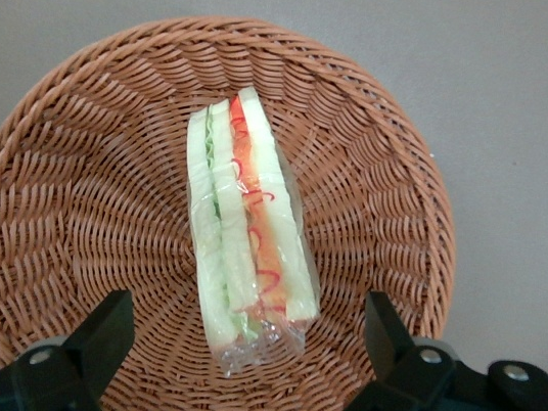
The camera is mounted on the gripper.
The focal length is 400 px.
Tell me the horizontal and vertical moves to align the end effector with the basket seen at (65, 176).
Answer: 13.4 cm left, then 3.1 cm up.
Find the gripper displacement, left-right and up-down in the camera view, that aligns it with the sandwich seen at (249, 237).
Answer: 0.2 cm left, then 1.9 cm up.
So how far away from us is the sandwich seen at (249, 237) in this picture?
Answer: About 18.0 cm.
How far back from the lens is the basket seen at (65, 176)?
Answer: About 26.8 cm.
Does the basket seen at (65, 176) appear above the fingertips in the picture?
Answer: Yes.
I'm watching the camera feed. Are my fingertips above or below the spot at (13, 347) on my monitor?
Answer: Above.
